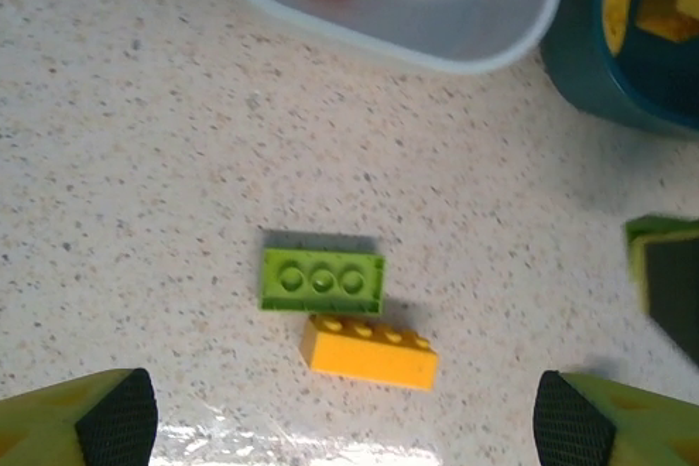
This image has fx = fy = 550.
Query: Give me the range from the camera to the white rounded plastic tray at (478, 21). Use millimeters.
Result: The white rounded plastic tray at (478, 21) sits about 305 mm away.
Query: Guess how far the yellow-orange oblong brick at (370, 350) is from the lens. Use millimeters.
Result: It's roughly 267 mm from the lens.
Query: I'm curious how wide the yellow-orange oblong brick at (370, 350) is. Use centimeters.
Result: Around 2.9 cm across.
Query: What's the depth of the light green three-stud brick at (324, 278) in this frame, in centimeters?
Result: Depth: 28.5 cm.
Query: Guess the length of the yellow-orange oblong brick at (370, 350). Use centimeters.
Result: It measures roughly 6.9 cm.
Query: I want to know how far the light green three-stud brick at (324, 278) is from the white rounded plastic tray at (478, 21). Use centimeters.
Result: The distance is about 16.5 cm.
